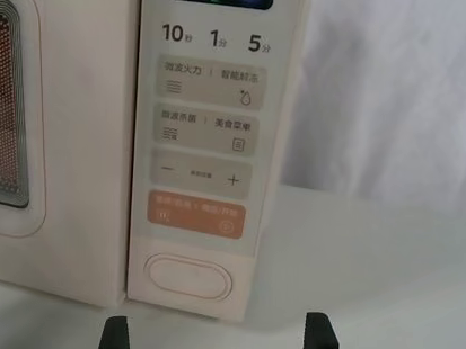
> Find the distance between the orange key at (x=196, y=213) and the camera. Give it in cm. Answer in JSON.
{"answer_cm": 26.6}
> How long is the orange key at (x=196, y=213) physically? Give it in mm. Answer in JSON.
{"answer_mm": 59}
